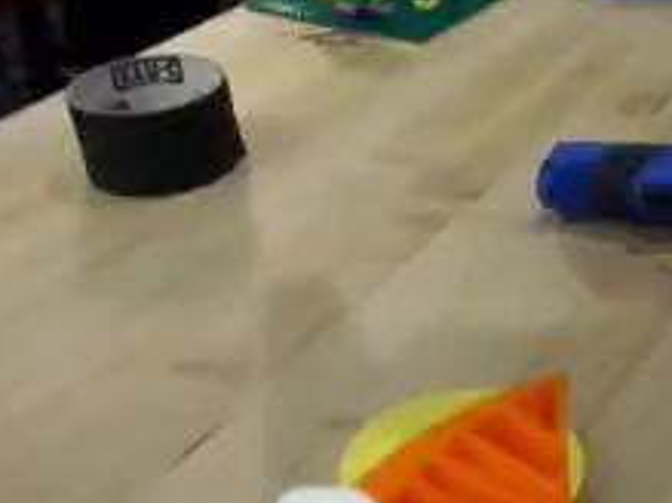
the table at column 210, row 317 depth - 53.9cm
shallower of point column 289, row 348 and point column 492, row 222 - point column 289, row 348
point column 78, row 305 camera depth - 56.3cm
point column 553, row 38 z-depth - 80.3cm
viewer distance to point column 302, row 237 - 59.5cm
